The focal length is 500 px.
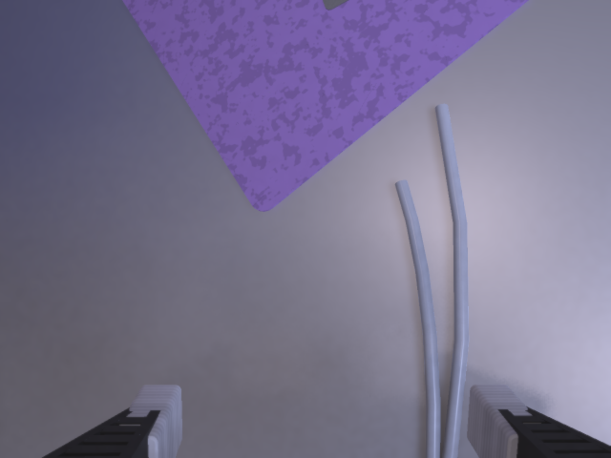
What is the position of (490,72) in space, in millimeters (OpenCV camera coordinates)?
(88, -74, 239)

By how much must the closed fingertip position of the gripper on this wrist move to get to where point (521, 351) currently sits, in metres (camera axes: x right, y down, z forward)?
(0.085, 0.004, 0.080)

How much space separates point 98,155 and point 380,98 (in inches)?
7.38

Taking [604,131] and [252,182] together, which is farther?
[252,182]

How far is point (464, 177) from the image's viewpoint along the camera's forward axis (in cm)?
23.3

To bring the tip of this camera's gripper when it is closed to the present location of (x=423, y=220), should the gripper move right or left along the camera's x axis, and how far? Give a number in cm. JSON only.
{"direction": "right", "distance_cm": 5.0}

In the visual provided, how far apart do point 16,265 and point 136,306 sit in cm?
10.6

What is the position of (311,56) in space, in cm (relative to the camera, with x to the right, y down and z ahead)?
(0.3, -9.5, 27.8)

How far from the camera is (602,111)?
0.710ft

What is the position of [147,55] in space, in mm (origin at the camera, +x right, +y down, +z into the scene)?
(-104, -114, 329)

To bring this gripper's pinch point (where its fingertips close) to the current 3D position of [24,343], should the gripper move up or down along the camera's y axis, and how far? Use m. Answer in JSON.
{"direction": "down", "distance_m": 0.026}

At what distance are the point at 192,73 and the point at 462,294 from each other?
0.207 meters

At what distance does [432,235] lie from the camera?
0.764 feet

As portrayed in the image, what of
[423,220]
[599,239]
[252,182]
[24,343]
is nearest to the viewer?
[599,239]

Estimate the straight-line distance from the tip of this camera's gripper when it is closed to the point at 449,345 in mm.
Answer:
108

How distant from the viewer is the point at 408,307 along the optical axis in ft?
0.754

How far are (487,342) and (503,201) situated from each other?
2.45 inches

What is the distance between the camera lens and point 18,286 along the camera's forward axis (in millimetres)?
328

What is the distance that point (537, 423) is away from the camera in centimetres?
11.0

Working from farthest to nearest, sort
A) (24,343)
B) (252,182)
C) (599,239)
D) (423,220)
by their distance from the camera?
(24,343)
(252,182)
(423,220)
(599,239)

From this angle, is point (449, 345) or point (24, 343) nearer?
point (449, 345)

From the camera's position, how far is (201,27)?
31.4cm

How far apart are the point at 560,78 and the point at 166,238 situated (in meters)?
0.219

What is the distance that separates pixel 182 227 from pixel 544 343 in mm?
194

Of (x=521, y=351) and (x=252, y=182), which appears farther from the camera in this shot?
(x=252, y=182)

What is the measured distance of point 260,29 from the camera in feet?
0.971

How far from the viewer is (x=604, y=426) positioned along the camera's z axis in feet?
0.630
